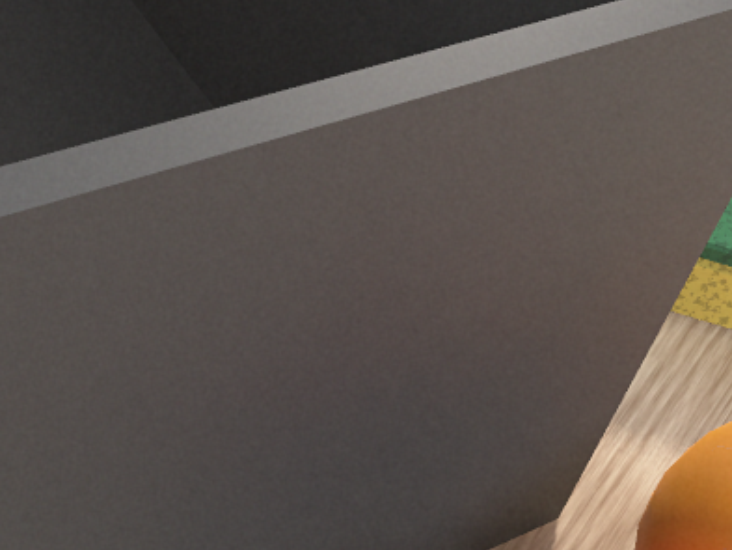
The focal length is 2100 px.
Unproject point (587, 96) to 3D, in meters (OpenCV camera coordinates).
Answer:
(0.038, -0.030, 0.356)

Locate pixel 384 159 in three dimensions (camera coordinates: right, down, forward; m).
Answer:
(0.003, -0.018, 0.333)

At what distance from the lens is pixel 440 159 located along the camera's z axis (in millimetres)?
343

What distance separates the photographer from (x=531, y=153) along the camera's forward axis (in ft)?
1.18

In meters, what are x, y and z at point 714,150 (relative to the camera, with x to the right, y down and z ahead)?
(0.067, -0.024, 0.400)

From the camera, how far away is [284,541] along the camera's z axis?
41.8 centimetres

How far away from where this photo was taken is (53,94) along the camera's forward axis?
0.55m

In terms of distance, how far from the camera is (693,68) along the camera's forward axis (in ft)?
1.22

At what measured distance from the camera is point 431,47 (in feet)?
1.56

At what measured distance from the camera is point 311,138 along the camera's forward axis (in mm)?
316

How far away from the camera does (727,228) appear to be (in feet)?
1.78

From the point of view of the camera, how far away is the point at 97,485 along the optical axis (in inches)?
14.07
